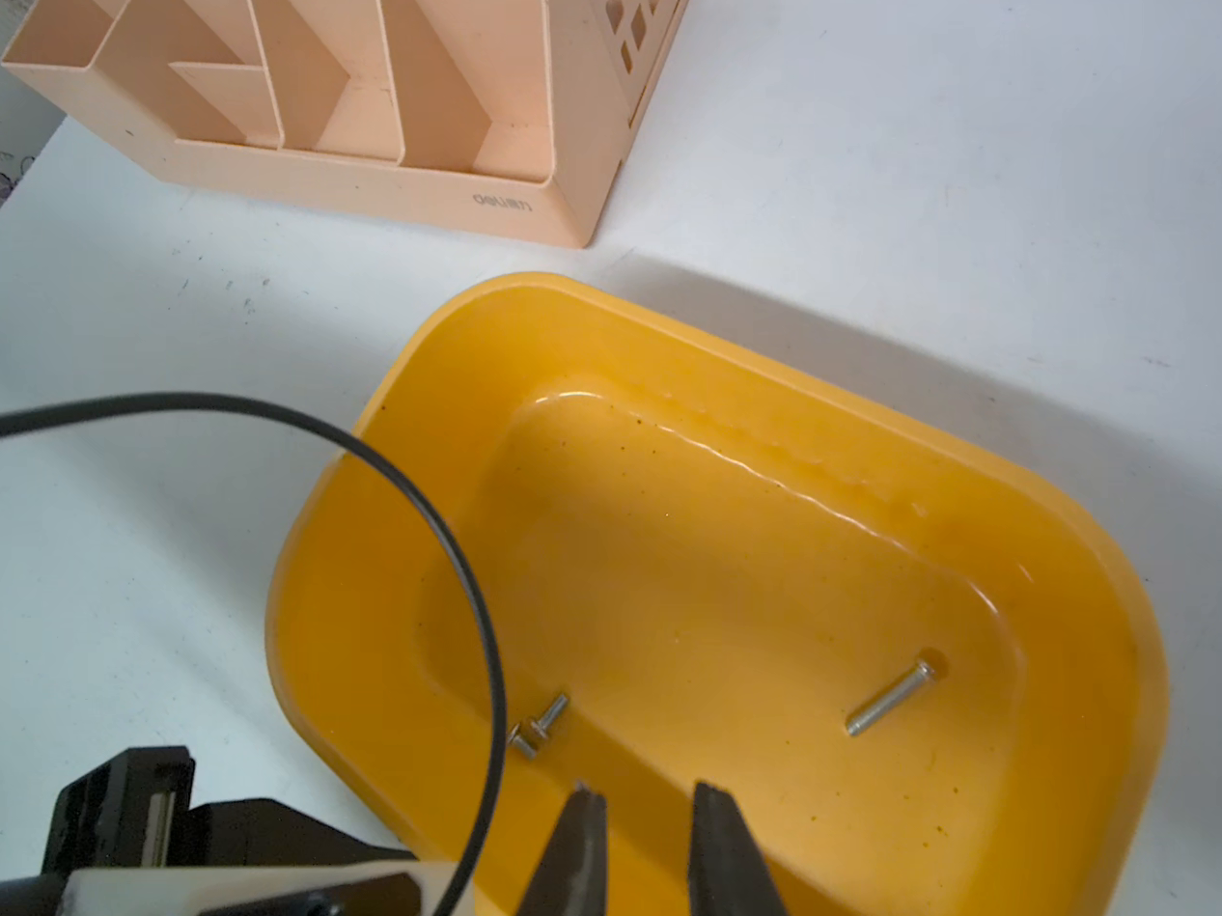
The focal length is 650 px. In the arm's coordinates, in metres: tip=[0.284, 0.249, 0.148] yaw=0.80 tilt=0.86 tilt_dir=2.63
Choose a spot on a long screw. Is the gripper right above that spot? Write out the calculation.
Long screw: pixel (892, 698)
Going straight down, the gripper lands at: (752, 767)
Offset right in the image ≈ 0.047 m
Offset up in the image ≈ 0.021 m
Image right, in the arm's axes = (cos(yaw), sin(yaw)) = (cos(0.80), sin(0.80)) = (0.697, 0.717)
Image up, in the arm's axes = (-sin(yaw), cos(yaw)) = (-0.717, 0.697)
Move = offset right × image right + offset up × image up = 0.047 × (0.697, 0.717) + 0.021 × (-0.717, 0.697) = (0.018, 0.048) m
Target = tip + move = (0.284, 0.249) + (0.018, 0.048) = (0.302, 0.297) m
Distance to move = √(0.018² + 0.048²) = 0.051 m
Lined up (within 0.02 m)? 0.051 ≥ 0.02, so no
